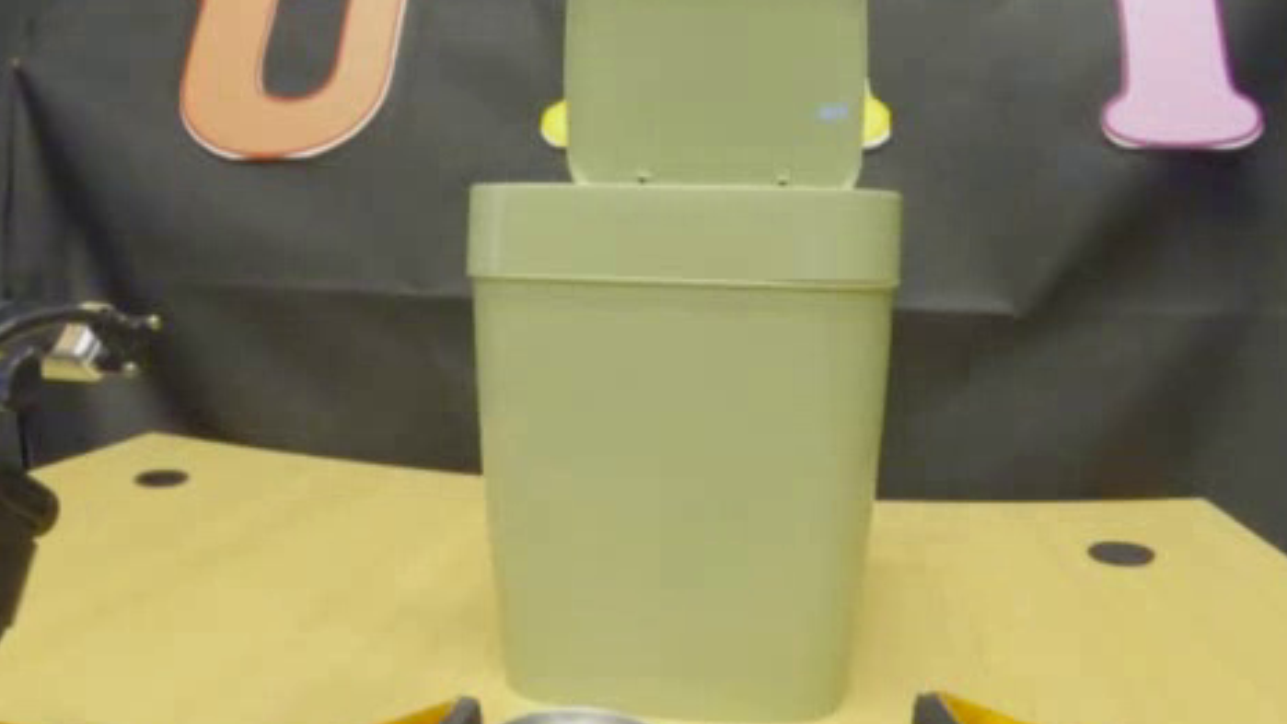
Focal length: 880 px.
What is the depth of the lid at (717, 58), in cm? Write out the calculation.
Actual span: about 19.1 cm
Endpoints: (564, 56), (865, 60)
Span in the image = sqrt((865 - 564)^2 + (60 - 56)^2) = 301 px
Depth = focal length * actual span / span in the image = 880 * 19.1 / 301 = 55.8 cm
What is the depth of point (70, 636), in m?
0.401
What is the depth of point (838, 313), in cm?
37.5
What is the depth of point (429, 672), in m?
0.442
